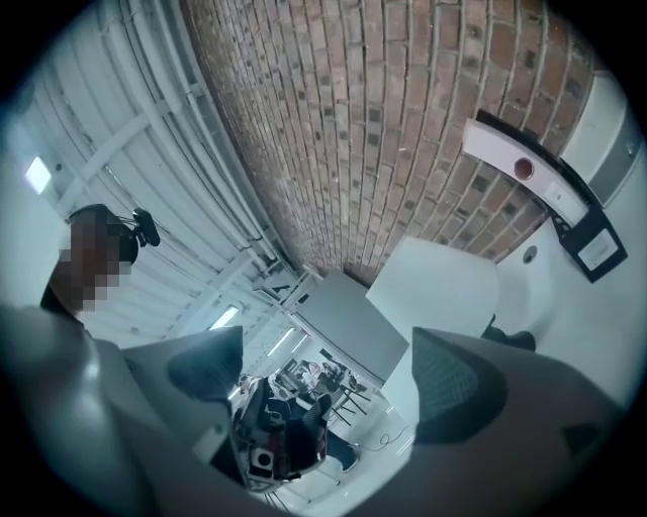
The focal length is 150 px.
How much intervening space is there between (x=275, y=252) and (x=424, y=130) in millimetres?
2041

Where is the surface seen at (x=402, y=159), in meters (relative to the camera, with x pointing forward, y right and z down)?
(0.395, 0.250, -0.307)

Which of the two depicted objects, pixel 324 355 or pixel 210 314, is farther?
pixel 324 355

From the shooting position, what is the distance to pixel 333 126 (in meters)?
0.452

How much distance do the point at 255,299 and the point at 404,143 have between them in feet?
10.541

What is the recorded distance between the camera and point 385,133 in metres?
0.368

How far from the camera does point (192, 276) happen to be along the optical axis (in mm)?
1565

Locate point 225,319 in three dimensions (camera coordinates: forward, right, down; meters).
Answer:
(1.900, -1.389, 0.899)

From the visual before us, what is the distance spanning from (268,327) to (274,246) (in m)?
2.506

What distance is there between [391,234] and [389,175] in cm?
29.0

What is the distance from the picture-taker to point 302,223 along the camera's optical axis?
123.4 cm

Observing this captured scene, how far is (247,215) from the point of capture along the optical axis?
143.0cm

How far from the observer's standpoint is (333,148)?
1.740 feet

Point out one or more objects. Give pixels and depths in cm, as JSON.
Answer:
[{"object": "shade", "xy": [435, 294], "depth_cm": 18.6}]

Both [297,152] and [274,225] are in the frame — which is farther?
[274,225]

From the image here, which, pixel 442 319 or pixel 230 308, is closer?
pixel 442 319

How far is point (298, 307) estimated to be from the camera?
43.77 inches

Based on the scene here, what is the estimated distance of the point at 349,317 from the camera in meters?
1.044
